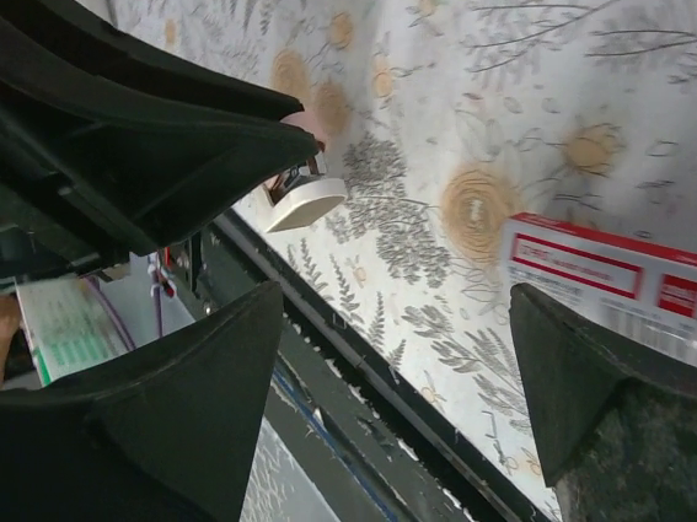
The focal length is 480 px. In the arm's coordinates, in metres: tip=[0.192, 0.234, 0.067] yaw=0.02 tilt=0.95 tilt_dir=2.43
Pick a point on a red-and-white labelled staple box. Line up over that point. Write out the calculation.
Red-and-white labelled staple box: at (659, 295)
Going straight down, the gripper lands at: (512, 247)
Gap right in the picture ≈ 0.061 m
Gap up in the picture ≈ 0.006 m, ignoring height (the point only appears below the landing spot because of the viewpoint)
Picture right, in the arm's axes = (cos(yaw), sin(yaw)) = (cos(0.02), sin(0.02)) = (1.000, 0.020)
Picture up, in the arm's axes = (-sin(yaw), cos(yaw)) = (-0.020, 1.000)
Move = gap right × picture right + gap up × picture up = 0.061 × (1.000, 0.020) + 0.006 × (-0.020, 1.000) = (0.061, 0.007) m
New position = tip + move = (0.192, 0.234) + (0.061, 0.007) = (0.253, 0.241) m
Distance to move = √(0.061² + 0.007²) = 0.061 m
Lined up before moving (within 0.02 m)? 0.061 ≥ 0.02, so no
